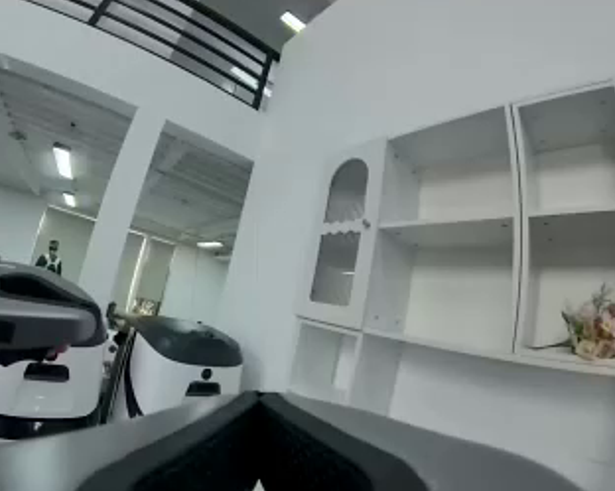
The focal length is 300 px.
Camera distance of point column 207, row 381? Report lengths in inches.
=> Maybe 47.0 in.
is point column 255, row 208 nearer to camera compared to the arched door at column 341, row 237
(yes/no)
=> no
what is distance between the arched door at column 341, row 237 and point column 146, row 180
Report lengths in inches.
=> Just about 119.5 in.
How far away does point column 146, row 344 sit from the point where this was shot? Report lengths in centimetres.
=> The camera is 115.4 cm from point column 146, row 344.
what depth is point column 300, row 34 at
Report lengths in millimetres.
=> About 2384 mm.
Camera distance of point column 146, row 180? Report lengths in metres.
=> About 3.171 m from the camera.
